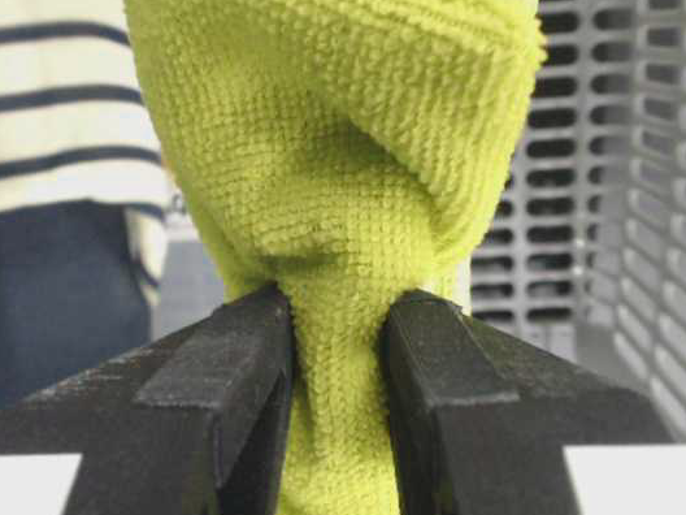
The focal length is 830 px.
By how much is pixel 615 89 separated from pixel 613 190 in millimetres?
45

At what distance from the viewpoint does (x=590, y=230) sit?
395 mm

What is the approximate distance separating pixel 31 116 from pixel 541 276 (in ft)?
0.793

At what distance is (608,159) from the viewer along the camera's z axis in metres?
0.374

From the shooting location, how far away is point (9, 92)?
27.4 cm

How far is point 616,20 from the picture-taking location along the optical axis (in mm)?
358

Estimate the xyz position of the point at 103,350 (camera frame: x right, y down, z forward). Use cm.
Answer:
(-8.8, 3.4, 30.6)

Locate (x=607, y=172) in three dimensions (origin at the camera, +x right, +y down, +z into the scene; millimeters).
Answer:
(121, -39, 378)

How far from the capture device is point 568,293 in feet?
1.326

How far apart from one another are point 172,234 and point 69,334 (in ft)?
0.171

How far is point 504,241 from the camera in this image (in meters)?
0.404

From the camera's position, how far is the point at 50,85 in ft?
0.908

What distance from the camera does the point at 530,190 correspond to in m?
0.389

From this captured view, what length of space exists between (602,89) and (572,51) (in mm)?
22
